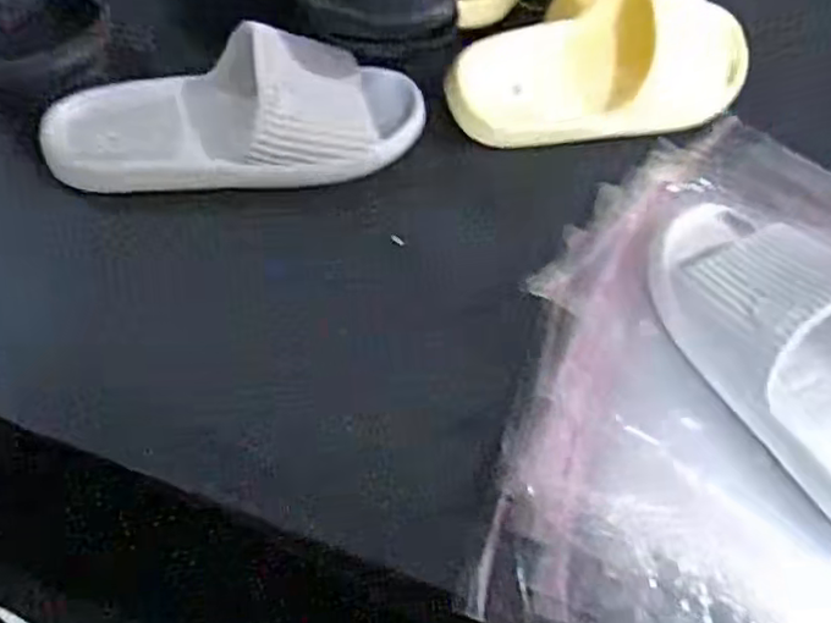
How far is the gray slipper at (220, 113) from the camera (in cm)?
51.7
